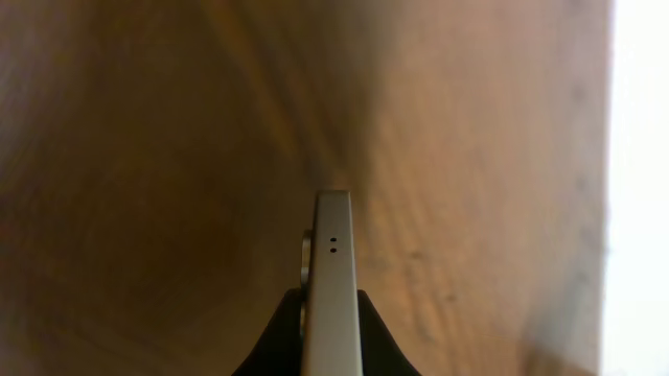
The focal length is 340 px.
What is the depth value of the point at column 296, row 43?
About 114 millimeters.
The point at column 435, row 121 is it farther from camera than the point at column 31, row 346? True or false?
True
Estimate depth: the point at column 131, row 328.
Somewhere near 100 millimeters.
